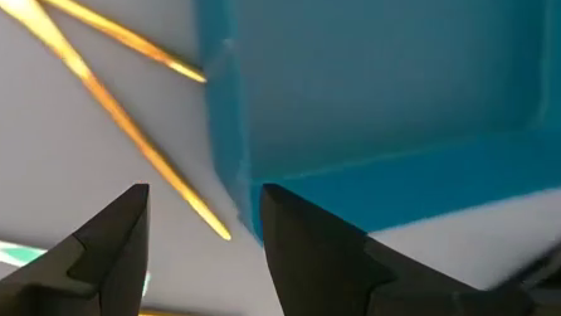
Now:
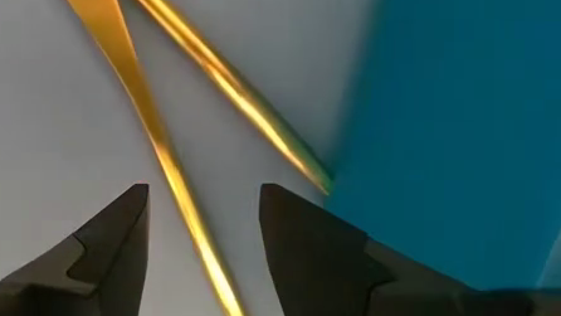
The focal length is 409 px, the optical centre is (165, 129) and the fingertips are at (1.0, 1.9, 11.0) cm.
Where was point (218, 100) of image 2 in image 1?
[135, 58]
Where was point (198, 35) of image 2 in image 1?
[108, 22]
